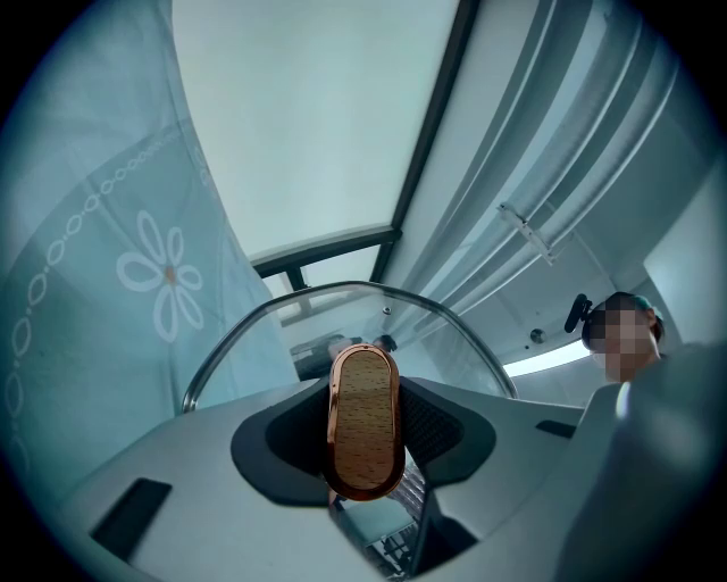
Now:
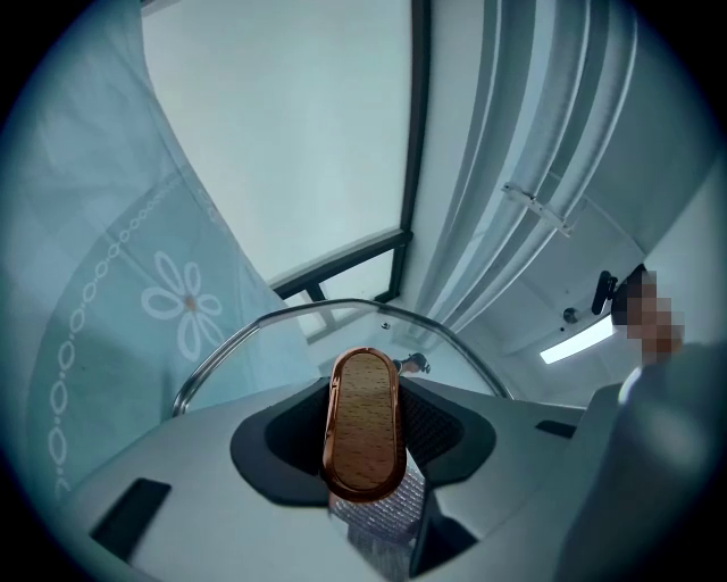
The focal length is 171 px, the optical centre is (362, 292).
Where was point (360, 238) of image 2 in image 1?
[350, 228]
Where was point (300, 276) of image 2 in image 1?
[282, 257]
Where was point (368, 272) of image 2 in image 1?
[351, 263]
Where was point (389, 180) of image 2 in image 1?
[389, 176]
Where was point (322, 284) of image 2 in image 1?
[303, 268]
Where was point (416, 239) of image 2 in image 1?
[404, 238]
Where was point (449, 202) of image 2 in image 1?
[444, 210]
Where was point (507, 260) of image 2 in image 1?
[487, 275]
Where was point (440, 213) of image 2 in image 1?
[433, 218]
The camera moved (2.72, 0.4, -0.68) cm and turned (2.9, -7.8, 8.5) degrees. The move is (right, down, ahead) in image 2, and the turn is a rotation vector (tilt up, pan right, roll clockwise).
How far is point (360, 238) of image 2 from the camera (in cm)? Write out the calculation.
In image 1: (350, 228)
Lens distortion: small
Corrected for the turn = (350, 228) rotated by (-2.9, 7.8, -8.5) degrees = (365, 239)
Disparity in x = 365 - 360 = 5 px, too small to triangulate
Estimated depth ≈ 123.8 cm
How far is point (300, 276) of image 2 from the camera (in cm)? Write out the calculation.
In image 1: (282, 257)
Lens distortion: small
Corrected for the turn = (282, 257) rotated by (-2.9, 7.8, -8.5) degrees = (306, 277)
Disparity in x = 306 - 300 = 6 px, too small to triangulate
Estimated depth ≈ 113.6 cm
